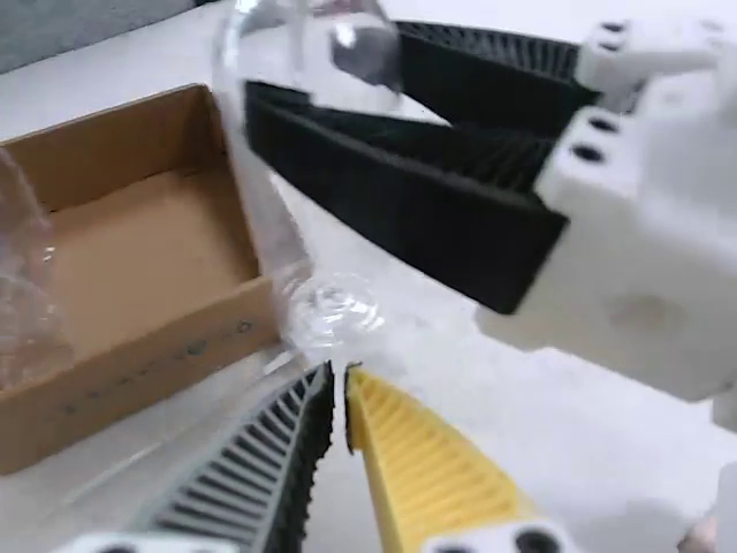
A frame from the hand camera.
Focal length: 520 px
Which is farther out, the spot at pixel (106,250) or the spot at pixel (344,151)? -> the spot at pixel (106,250)
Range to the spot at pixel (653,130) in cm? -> 8.3 centimetres
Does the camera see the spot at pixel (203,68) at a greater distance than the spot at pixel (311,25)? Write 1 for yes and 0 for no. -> 1
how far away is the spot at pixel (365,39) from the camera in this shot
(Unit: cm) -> 13.4 centimetres
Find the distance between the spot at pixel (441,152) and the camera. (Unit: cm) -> 9.3 centimetres
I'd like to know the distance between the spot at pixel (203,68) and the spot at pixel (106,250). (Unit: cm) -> 20.5 centimetres
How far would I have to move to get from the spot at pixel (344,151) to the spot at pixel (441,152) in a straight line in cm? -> 1.8 centimetres
